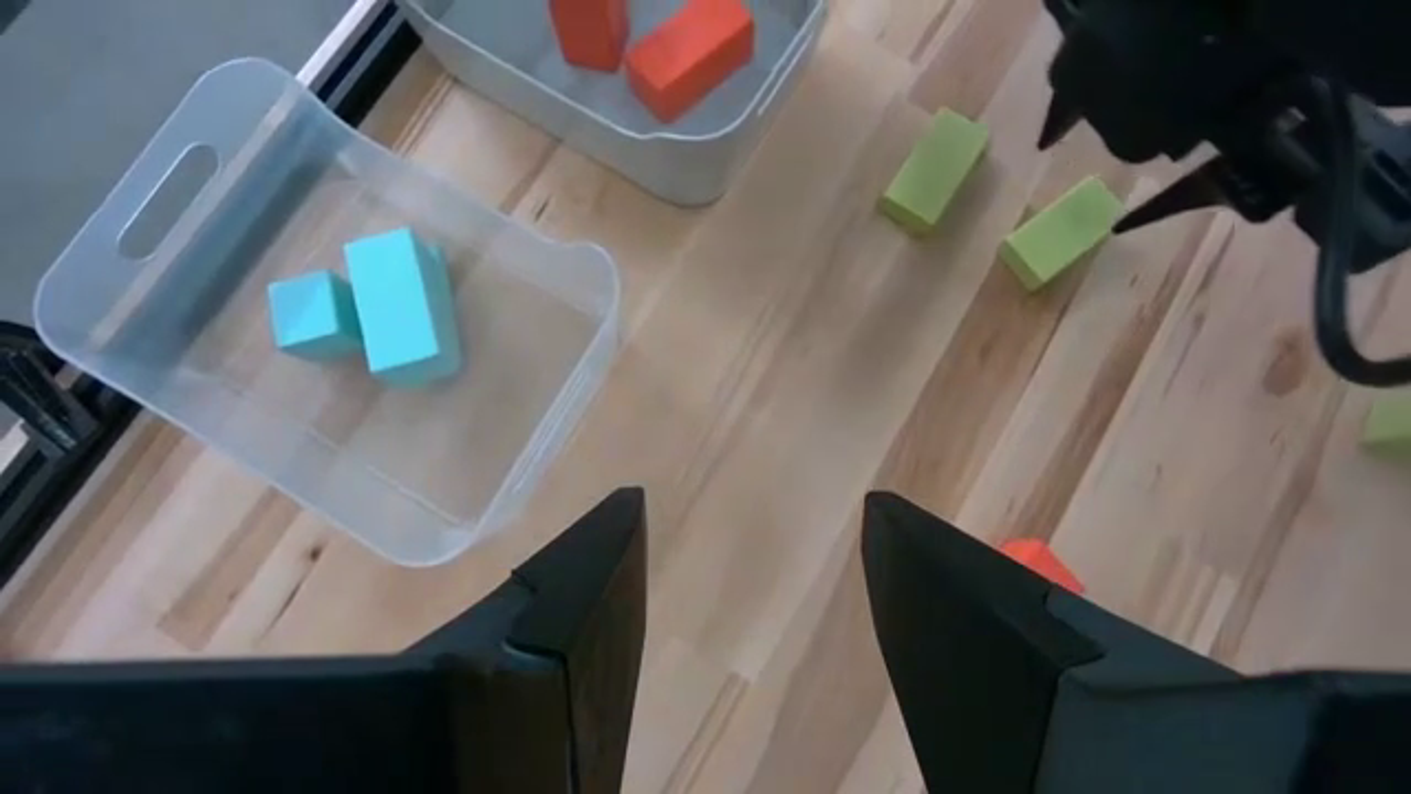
Q: After a 180-degree roll of the camera about its lens axis, is the lime green block near (949, 153) pictured to the left or right of the light blue block near (400, 276)?
A: left
Q: To keep the lime green block near (949, 153) from colliding with the light blue block near (400, 276), which sideways direction in the image should it not be moved, left or right?
A: left
